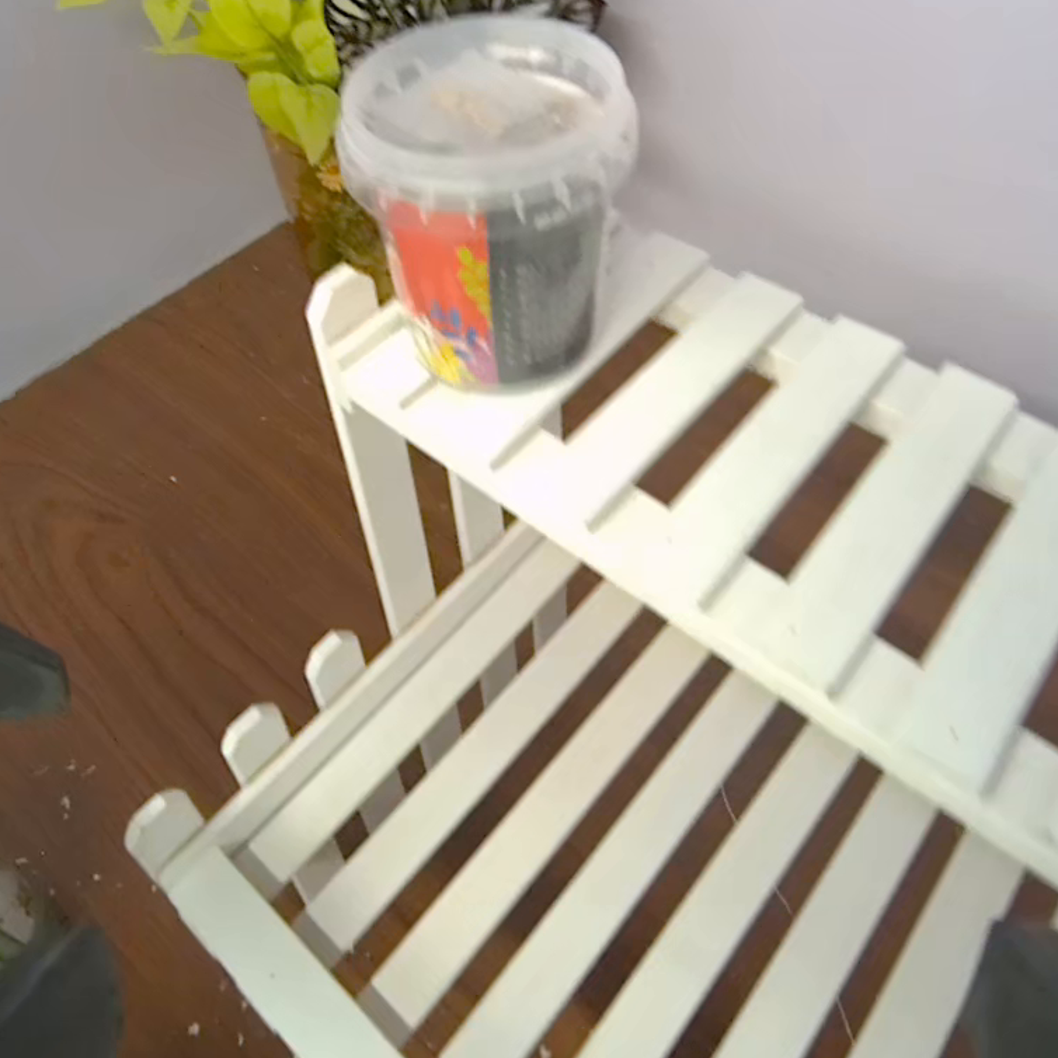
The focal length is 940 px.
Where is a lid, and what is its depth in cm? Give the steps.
Position in the image: (487, 108)
Opposite edges: (338, 129), (628, 87)
Size in the image = √((628 - 338)² + (129 - 87)²) = 293 px
Physical size ≈ 6.8 cm
Depth = focal length × physical size / size in the image = 940 × 6.8 / 293 = 21.8 cm
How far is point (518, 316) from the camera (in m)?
0.23
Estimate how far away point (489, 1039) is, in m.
0.29
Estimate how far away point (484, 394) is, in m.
0.25
